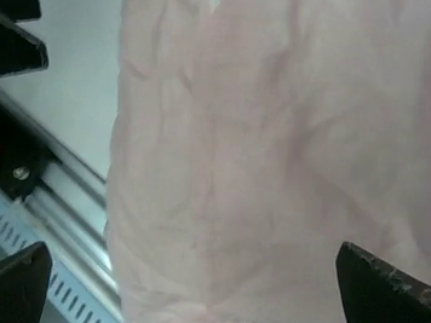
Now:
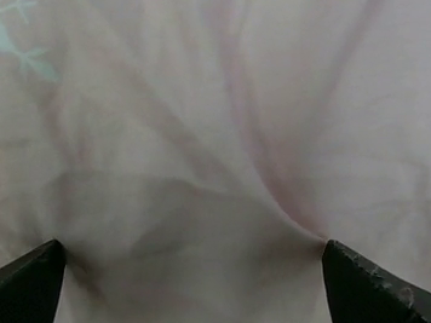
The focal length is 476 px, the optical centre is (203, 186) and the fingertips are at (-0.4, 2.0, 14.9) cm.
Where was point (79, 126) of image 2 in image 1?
[312, 18]
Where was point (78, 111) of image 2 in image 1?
[315, 7]
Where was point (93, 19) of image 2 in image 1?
out of view
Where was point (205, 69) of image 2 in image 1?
out of view
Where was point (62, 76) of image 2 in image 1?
out of view
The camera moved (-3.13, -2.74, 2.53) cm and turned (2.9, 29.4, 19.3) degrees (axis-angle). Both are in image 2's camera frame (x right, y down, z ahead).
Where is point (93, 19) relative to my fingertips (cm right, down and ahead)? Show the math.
Same point in image 1: out of view, so can't triangulate
Depth by eye ≈ 14.4 cm
Right of the camera = (x − centre x) × depth / focal length = (93 − 203) × 14.4 / 476 = -3.3 cm
Down from the camera = (y − centre y) × depth / focal length = (19 − 186) × 14.4 / 476 = -5.1 cm
From the fingertips = (right, down, depth) − fingertips = (-3.3, -5.1, 14.4) − (-0.4, 2.0, 14.9) = (-2.9, -7.1, -0.5) cm
Between the fingers? no
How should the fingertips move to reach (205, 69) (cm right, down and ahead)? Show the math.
Same point in image 1: out of view, so can't triangulate
Depth by eye ≈ 14.6 cm
Right of the camera = (x − centre x) × depth / focal length = (205 − 203) × 14.6 / 476 = 0.1 cm
Down from the camera = (y − centre y) × depth / focal length = (69 − 186) × 14.6 / 476 = -3.6 cm
From the fingertips = (right, down, depth) − fingertips = (0.1, -3.6, 14.6) − (-0.4, 2.0, 14.9) = (0.5, -5.6, -0.3) cm
Between the fingers? no
